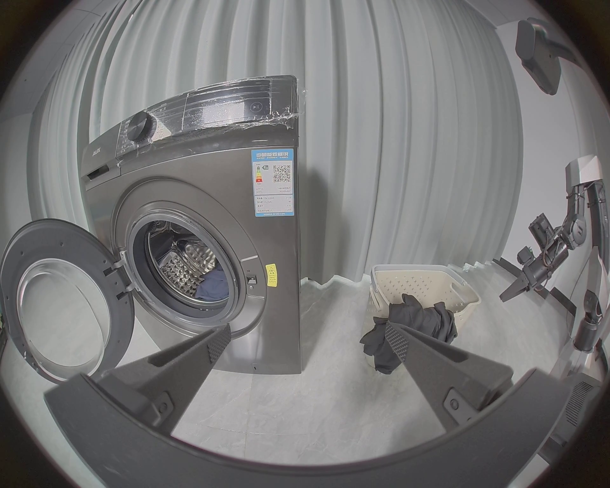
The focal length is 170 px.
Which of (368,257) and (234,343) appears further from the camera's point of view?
(368,257)

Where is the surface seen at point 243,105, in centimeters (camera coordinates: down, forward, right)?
(-21.4, 19.8, -9.3)

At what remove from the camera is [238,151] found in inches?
9.11

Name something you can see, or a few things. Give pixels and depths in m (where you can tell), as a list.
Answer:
- basket [421, 279]: 0.612 m
- clothes [407, 324]

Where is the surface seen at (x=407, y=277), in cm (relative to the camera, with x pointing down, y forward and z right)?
(14.3, 61.6, 43.4)

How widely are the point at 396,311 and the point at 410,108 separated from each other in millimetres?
997

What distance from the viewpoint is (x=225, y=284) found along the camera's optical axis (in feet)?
1.749

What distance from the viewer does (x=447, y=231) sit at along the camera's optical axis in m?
1.009

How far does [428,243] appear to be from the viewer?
3.334ft

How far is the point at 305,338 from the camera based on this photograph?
2.275 ft

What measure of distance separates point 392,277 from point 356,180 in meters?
0.534

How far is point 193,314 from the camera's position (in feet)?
1.341

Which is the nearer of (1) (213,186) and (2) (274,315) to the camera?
(1) (213,186)

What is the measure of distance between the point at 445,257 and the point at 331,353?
118.3cm

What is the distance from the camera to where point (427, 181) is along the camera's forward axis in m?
0.810

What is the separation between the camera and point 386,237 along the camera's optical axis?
95.4cm

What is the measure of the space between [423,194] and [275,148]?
3.261 ft

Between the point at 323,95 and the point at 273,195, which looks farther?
the point at 323,95
